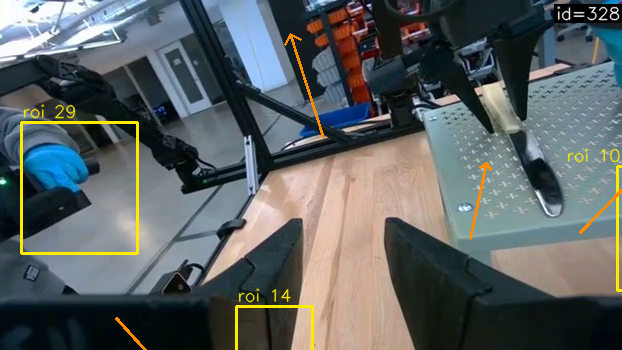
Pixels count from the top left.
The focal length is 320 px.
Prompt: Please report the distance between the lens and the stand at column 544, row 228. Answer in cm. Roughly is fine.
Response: 17

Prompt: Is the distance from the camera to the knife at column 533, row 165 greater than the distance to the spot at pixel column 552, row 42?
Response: No.

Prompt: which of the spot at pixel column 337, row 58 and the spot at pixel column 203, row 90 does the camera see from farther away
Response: spot at pixel column 203, row 90

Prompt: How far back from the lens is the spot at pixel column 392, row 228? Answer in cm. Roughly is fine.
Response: 10

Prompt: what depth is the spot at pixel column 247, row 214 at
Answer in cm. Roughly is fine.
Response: 66

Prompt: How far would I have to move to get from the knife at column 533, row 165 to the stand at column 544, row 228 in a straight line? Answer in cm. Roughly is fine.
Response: 6

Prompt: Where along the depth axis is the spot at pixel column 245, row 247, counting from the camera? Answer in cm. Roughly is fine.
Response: 55

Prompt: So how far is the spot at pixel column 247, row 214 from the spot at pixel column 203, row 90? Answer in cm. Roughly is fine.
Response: 518

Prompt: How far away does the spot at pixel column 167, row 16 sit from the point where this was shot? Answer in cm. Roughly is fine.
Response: 487

